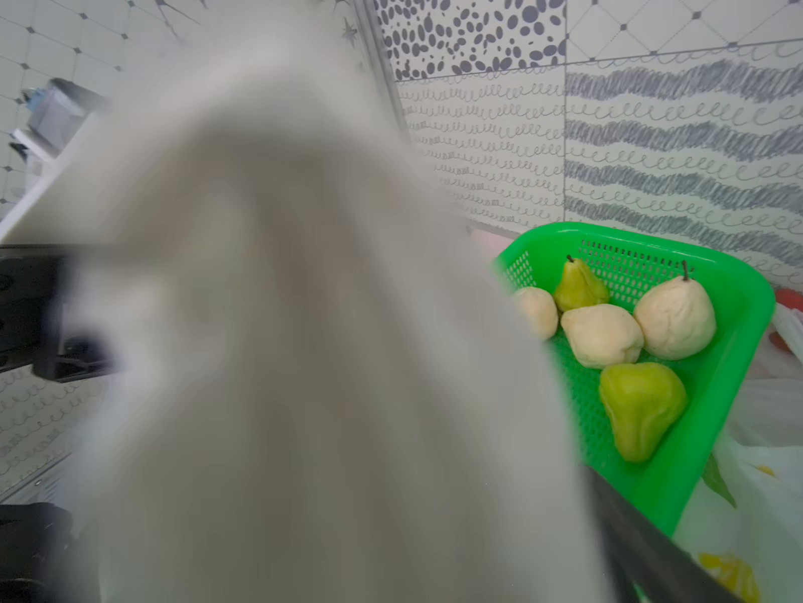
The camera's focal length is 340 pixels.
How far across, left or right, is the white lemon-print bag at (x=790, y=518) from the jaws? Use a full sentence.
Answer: The side offset from the fingertips to the white lemon-print bag at (x=790, y=518) works out to 0.258 metres to the right.
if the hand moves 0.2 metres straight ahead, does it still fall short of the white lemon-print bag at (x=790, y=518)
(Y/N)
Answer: N
